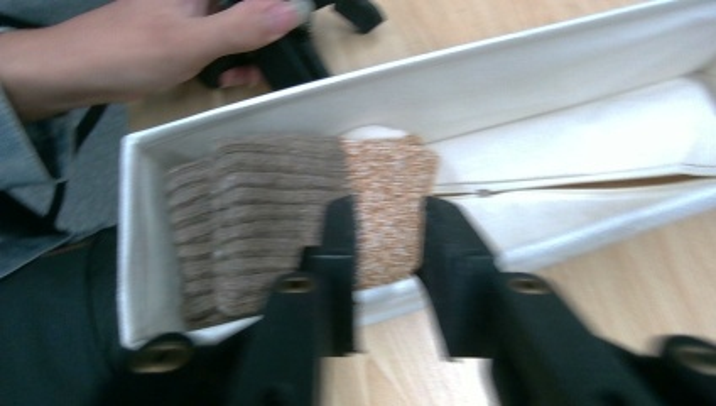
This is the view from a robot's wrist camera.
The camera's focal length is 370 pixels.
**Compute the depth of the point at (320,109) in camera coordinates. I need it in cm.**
19.2

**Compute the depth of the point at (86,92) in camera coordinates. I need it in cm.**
21.8

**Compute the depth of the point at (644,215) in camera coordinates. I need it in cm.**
16.1

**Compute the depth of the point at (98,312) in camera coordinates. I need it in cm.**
28.5

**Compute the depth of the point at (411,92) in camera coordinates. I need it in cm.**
20.3

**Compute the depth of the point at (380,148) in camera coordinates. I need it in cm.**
19.8

